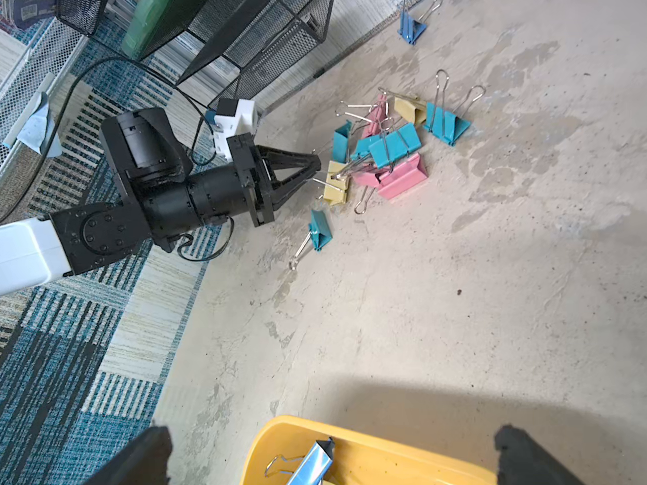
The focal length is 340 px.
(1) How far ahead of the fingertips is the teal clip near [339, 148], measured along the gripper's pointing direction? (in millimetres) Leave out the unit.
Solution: 399
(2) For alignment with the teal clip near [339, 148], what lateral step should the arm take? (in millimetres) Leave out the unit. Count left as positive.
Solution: -6
